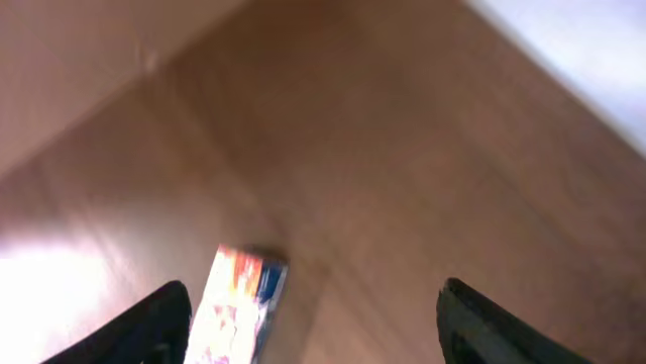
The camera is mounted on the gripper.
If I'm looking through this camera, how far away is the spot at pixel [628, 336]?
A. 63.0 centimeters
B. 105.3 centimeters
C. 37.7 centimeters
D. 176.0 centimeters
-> C.
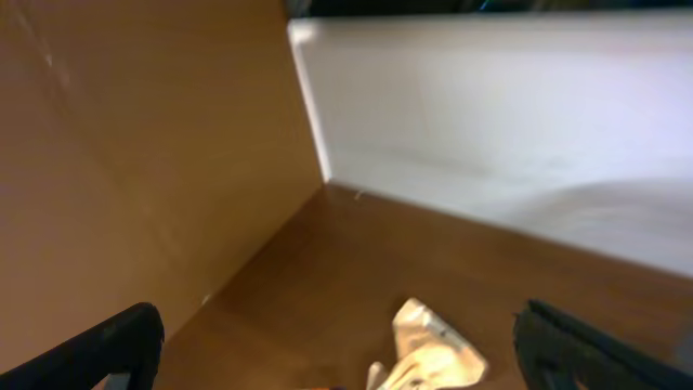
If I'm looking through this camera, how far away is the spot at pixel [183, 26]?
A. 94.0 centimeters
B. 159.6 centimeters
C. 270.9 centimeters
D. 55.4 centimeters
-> D.
